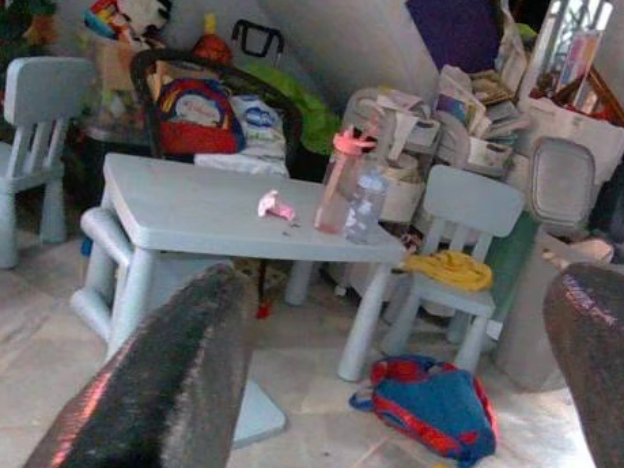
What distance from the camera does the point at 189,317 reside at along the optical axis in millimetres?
77

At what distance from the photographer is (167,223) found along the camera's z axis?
1252 mm

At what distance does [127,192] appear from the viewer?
135.2 centimetres

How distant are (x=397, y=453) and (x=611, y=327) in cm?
146.4

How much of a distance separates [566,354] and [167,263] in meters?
1.33

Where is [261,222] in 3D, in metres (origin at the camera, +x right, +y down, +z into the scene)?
(-0.126, -0.028, 1.425)

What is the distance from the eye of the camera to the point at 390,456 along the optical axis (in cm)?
139.6

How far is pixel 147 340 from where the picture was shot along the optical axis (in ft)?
0.23

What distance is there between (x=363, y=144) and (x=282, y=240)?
1.053 ft

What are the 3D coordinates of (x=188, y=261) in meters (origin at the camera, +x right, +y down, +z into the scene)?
(-0.305, 0.070, 1.403)

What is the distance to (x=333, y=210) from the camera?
145.7 cm

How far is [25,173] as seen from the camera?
1724 mm

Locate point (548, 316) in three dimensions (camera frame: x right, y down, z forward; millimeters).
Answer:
(42, 15, 95)

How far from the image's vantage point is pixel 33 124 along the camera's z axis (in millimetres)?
1660

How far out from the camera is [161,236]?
3.992 feet
